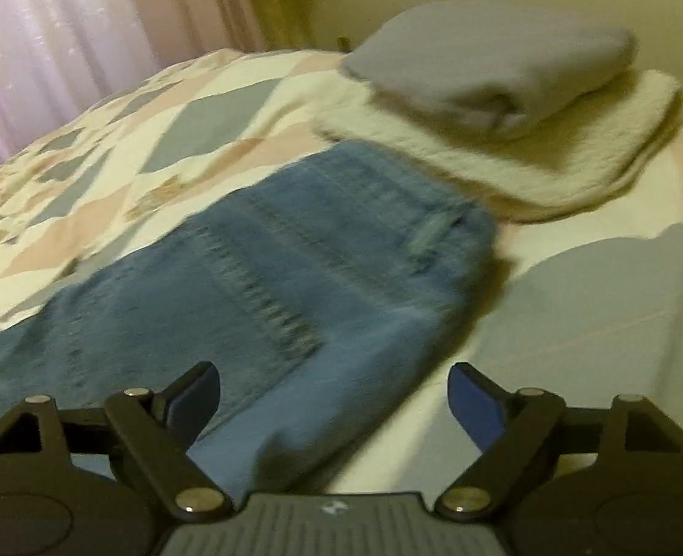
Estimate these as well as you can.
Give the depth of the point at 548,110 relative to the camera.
About 0.251 m
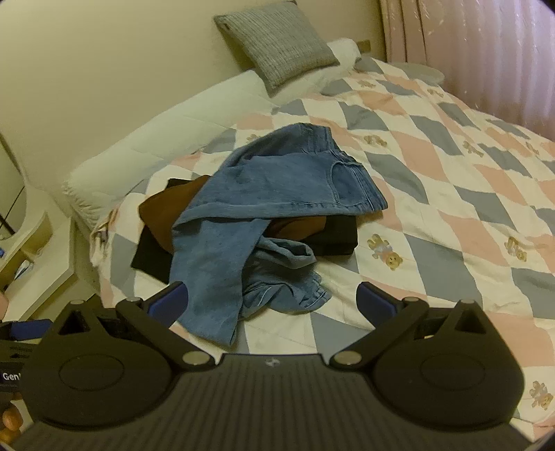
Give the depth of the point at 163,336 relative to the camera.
About 0.066 m
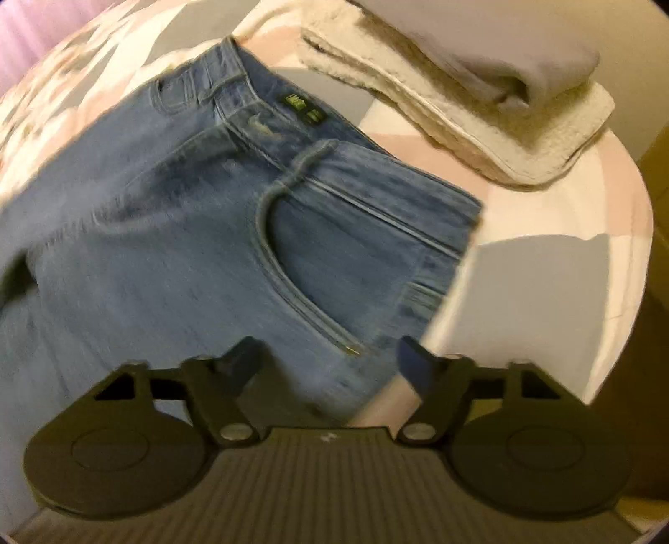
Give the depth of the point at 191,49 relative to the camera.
About 0.322 m
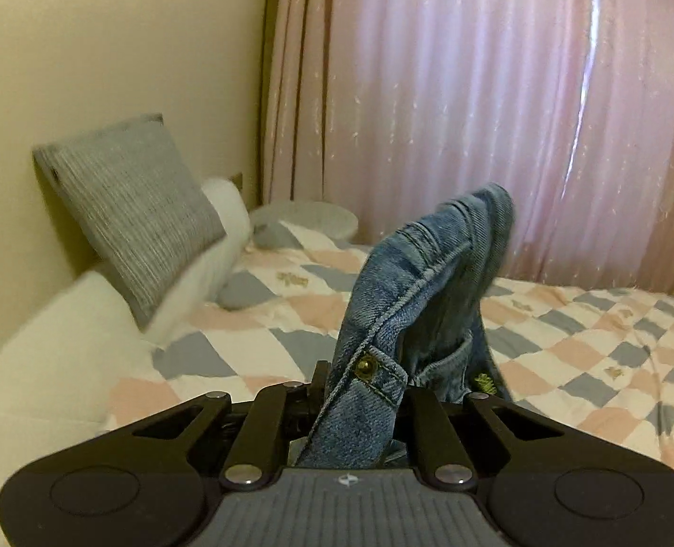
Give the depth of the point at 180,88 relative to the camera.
About 0.894 m
